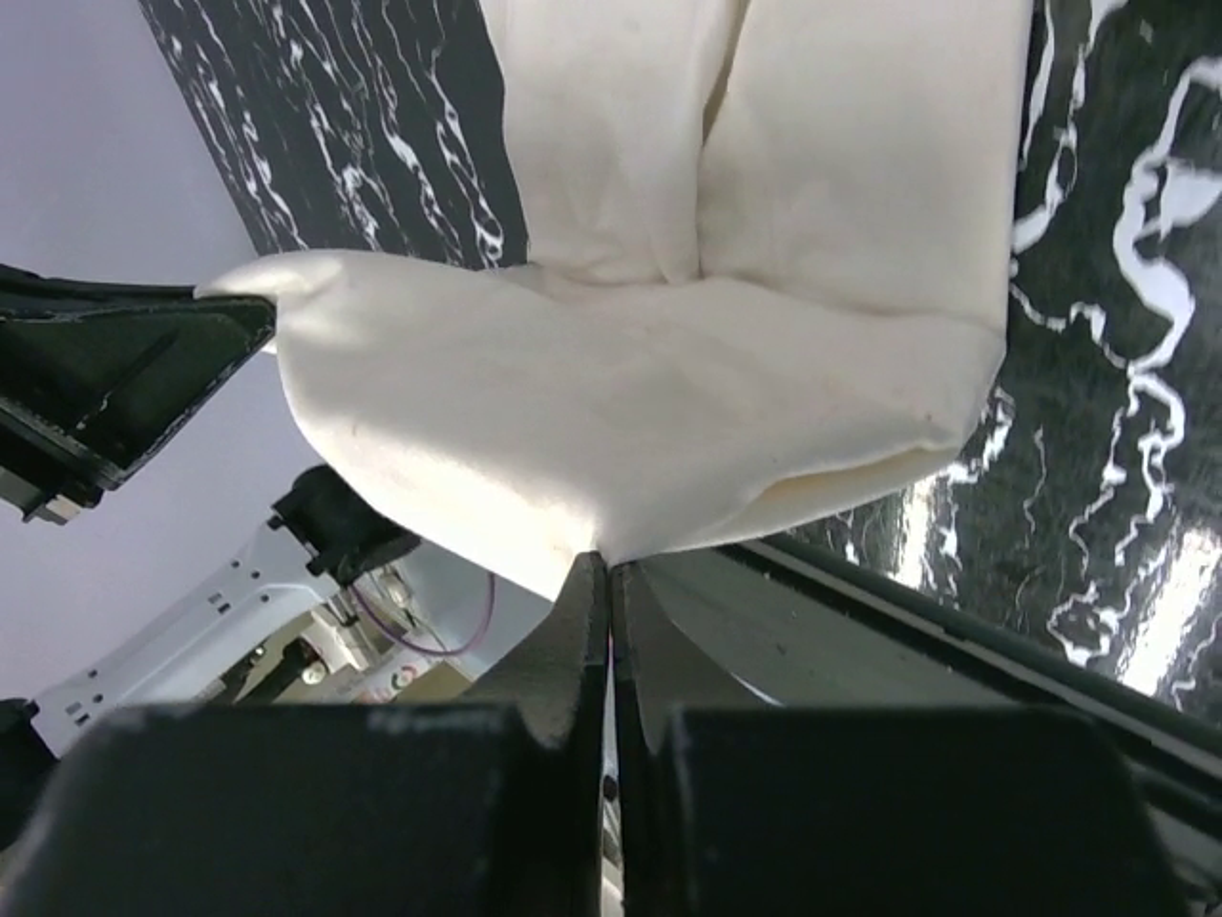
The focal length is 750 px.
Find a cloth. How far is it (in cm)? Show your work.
Position in the image: (745, 339)
Endpoints: (275, 298), (1005, 298)
Size in pixels = 1005 − 275 = 730 px
Physical size ≈ 25.3 cm
Depth = focal length × physical size ÷ size in pixels = 750 × 25.3 ÷ 730 = 26.0 cm
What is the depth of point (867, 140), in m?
0.24
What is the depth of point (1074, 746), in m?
0.03
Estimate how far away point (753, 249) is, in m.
0.29
